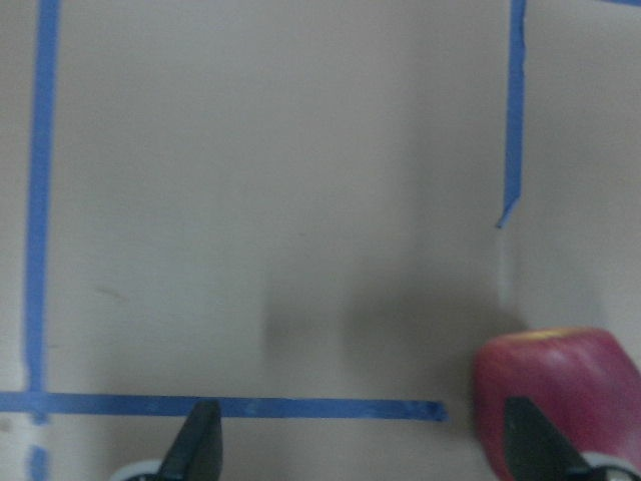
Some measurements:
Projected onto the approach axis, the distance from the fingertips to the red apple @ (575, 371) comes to 4.0 cm.
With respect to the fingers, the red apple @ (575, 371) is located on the right.
